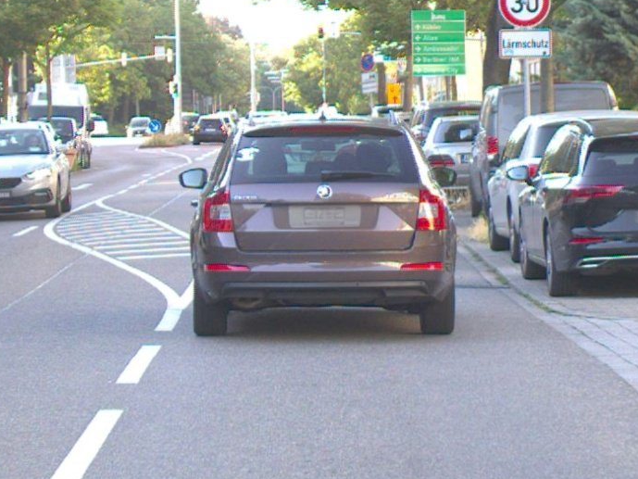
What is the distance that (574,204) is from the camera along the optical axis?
2664 cm

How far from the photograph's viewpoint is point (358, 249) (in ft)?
64.5

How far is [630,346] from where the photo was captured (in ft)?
66.9

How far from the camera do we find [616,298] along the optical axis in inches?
1042

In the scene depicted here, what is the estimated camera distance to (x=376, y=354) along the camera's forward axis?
1976 centimetres

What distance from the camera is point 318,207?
19685mm

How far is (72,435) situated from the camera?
587 inches

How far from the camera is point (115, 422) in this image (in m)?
15.5

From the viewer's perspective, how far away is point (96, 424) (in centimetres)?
1539
